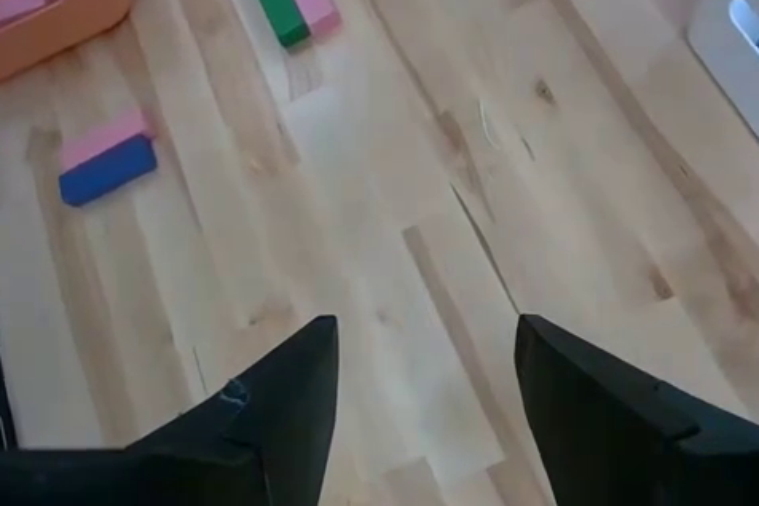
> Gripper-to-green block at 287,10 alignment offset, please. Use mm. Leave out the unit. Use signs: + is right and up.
(-88, 90)
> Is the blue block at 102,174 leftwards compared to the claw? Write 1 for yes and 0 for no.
1
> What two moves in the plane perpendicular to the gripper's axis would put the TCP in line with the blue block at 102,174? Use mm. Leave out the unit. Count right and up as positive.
(-230, -26)
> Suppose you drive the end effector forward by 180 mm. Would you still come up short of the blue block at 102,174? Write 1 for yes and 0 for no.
1
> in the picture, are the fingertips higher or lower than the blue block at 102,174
lower
